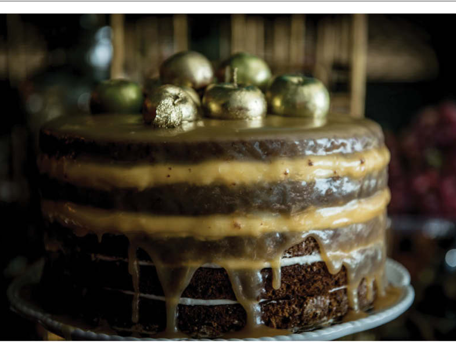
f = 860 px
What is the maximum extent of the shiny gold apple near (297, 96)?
4.5 cm
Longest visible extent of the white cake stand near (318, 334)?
26.9 cm
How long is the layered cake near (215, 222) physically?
21.9 cm
